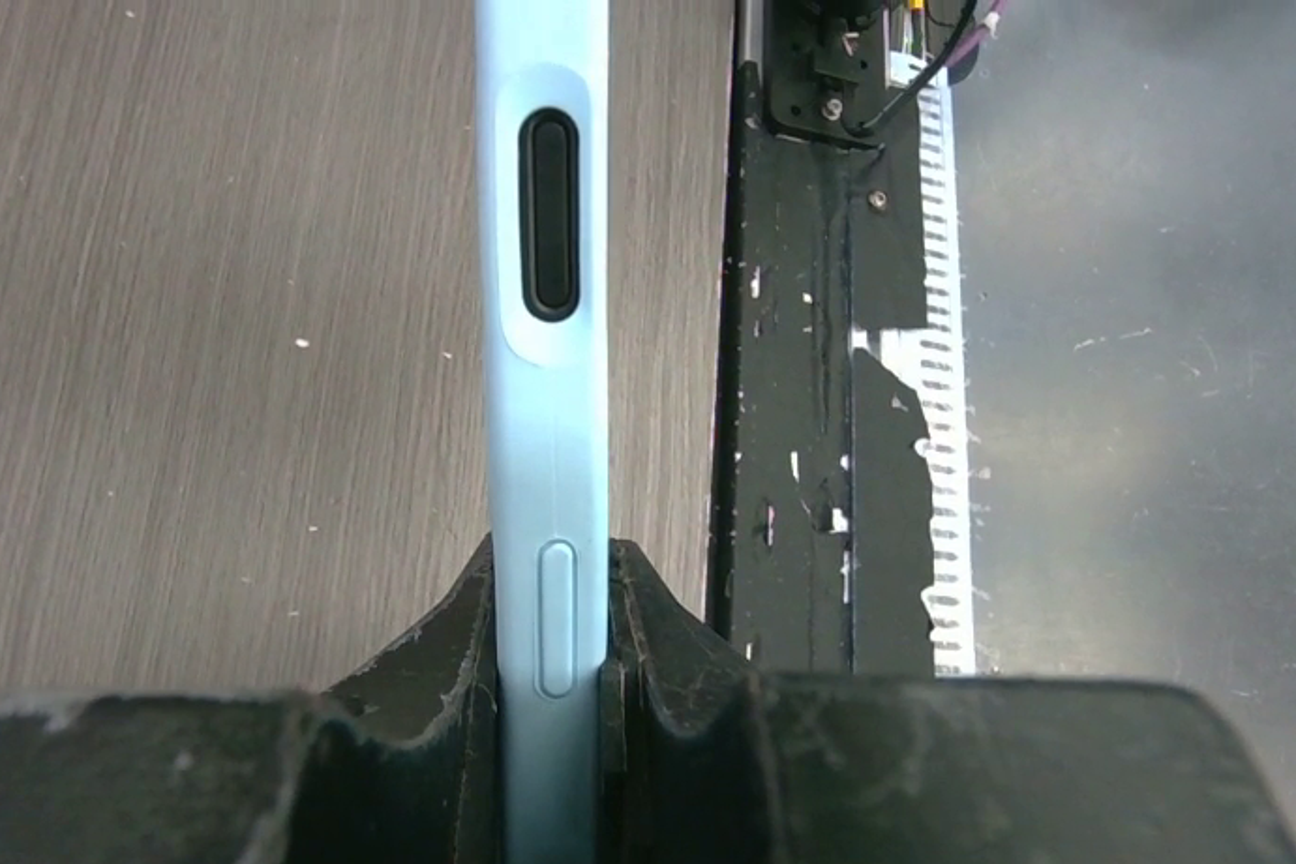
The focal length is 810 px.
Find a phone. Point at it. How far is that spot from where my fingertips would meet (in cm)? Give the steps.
Where the fingertips would meet: pixel (561, 551), depth ≈ 14.9 cm
Phone: pixel (537, 47), depth ≈ 7.1 cm
Ahead = object depth - fingertip depth = 7.1 - 14.9 = -7.8 cm
Right of the fingertips ≈ -0.1 cm
Down from the fingertips ≈ -5.4 cm
Distance = √(ahead² + right² + down²) = √((-7.8)² + (-0.1)² + (-5.4)²) = 9.5 cm
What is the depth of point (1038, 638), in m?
0.398
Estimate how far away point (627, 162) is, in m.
0.408
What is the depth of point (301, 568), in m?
0.329
